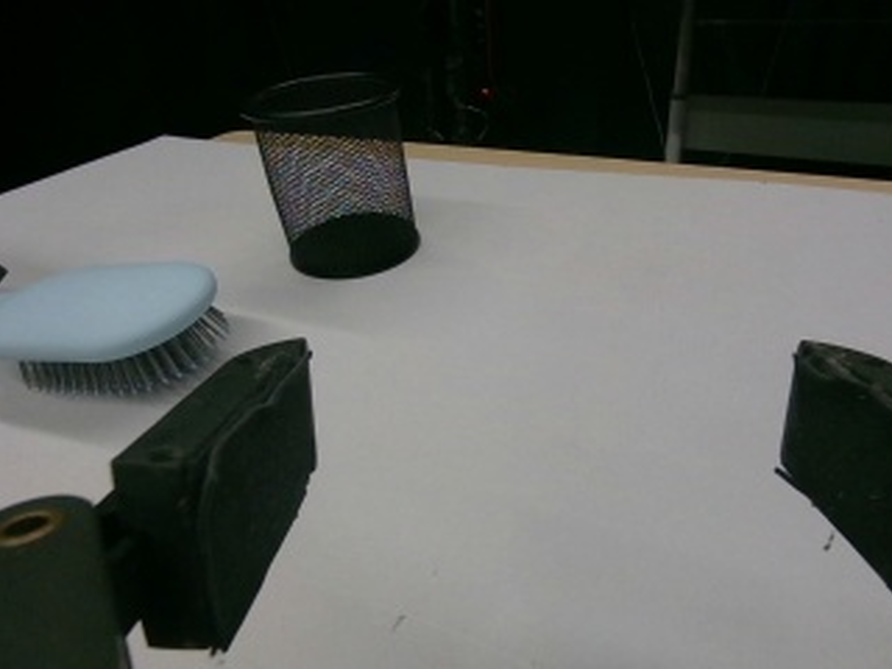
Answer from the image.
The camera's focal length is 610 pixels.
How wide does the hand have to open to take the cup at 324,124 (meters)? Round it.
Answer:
0.08 meters
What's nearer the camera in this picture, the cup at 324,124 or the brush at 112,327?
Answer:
the brush
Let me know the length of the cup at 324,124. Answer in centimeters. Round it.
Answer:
12 centimeters
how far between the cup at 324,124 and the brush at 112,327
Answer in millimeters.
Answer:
139 millimeters
